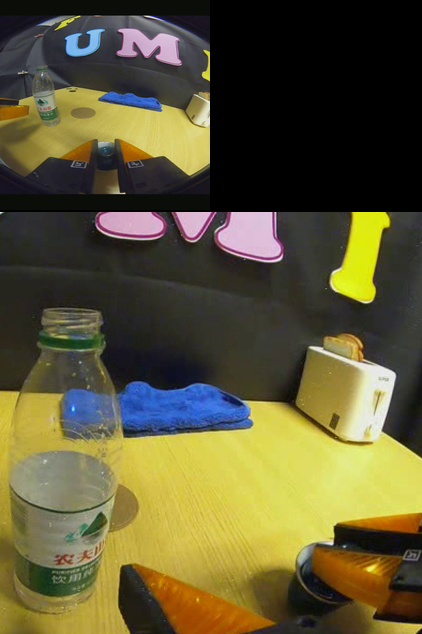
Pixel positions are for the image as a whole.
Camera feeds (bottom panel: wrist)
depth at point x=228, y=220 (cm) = 53.0
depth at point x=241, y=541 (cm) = 34.7
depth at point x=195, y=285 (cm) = 56.8
